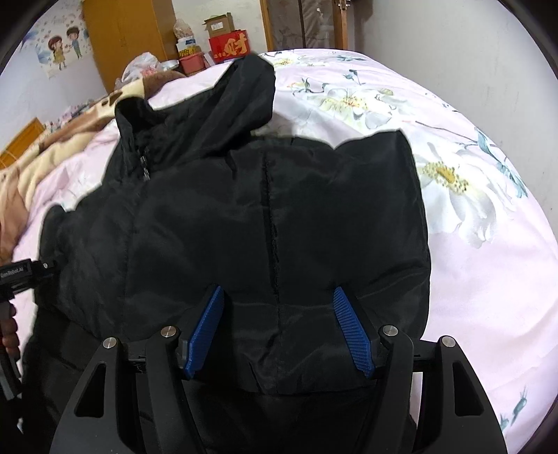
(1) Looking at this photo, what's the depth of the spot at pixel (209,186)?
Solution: ~14.5cm
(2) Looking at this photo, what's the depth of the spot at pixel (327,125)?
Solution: ~25.5cm
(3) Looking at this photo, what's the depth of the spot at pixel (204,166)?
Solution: ~15.9cm
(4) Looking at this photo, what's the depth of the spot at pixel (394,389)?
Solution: ~4.4cm
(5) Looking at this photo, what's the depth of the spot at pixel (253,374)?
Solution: ~9.8cm
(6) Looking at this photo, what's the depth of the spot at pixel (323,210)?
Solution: ~12.2cm
